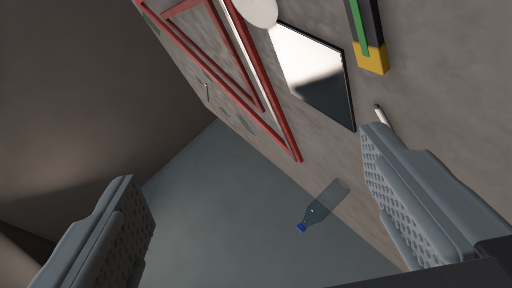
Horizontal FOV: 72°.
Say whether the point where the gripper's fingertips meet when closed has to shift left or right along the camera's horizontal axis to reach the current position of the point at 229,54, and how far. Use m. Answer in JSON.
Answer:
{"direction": "left", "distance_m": 0.084}

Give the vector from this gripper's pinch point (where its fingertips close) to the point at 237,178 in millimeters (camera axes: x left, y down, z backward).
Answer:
(164, 294, -3013)

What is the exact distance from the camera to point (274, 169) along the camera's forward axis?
3093mm

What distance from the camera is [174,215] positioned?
3.17 m

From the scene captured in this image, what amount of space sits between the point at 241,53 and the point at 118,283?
98.9cm

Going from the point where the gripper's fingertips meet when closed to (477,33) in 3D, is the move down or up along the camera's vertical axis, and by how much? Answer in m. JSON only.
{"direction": "up", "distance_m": 0.138}

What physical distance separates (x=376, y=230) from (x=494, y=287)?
4.532 feet

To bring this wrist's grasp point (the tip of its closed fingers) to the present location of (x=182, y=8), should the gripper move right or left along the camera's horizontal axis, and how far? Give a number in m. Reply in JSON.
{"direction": "left", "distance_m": 0.232}

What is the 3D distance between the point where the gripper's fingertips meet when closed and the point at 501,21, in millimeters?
360

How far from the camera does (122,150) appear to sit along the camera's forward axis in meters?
3.11

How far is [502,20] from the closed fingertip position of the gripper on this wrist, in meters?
0.36

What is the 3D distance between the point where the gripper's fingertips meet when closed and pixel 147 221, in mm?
49

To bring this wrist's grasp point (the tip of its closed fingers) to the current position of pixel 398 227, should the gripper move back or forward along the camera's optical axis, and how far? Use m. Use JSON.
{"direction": "back", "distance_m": 0.036}

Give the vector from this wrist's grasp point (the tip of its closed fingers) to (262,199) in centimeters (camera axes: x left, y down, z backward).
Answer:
(-5.6, 45.1, -282.1)

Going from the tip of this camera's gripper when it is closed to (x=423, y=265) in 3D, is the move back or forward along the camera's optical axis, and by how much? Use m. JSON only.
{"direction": "back", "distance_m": 0.051}

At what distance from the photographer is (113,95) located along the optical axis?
9.128ft

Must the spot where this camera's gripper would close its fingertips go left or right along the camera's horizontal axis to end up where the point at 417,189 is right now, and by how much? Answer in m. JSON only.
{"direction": "right", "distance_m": 0.047}

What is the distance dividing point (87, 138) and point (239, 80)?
2.02m

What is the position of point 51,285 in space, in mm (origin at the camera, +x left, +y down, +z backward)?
(55, 38, -95)

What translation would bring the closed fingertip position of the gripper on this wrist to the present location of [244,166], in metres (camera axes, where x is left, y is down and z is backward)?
(0.102, 0.189, -3.059)
